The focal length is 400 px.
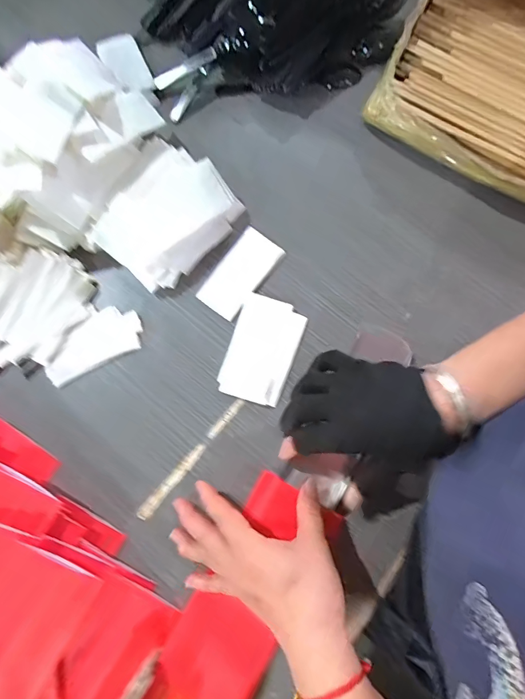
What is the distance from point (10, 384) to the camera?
381mm

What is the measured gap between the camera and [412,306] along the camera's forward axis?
0.40 m

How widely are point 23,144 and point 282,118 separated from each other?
26.7 centimetres

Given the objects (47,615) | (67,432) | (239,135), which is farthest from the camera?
(239,135)

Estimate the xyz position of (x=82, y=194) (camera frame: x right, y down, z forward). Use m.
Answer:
(-0.173, -0.149, 0.379)

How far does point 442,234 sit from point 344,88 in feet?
0.71

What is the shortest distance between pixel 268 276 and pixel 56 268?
0.21 m

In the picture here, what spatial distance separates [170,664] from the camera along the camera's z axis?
324 mm

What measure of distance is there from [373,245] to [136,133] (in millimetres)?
268

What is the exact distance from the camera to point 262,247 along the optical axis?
0.41 meters

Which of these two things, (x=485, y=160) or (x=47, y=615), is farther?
(x=485, y=160)

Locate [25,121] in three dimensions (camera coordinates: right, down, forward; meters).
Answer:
(-0.213, -0.205, 0.355)

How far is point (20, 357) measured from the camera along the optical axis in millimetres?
381

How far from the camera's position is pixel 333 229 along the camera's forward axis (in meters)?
0.42

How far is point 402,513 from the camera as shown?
36.3cm

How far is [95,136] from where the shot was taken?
1.227 ft

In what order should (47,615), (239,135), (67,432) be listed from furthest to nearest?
1. (239,135)
2. (67,432)
3. (47,615)

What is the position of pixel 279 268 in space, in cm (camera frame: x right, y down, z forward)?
(1.7, -8.4, 40.9)

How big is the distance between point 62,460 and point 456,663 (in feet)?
1.11

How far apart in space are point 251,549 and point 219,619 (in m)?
0.10

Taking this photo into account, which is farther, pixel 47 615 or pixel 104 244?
pixel 104 244

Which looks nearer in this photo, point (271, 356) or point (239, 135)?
point (271, 356)

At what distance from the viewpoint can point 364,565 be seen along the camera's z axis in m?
0.35
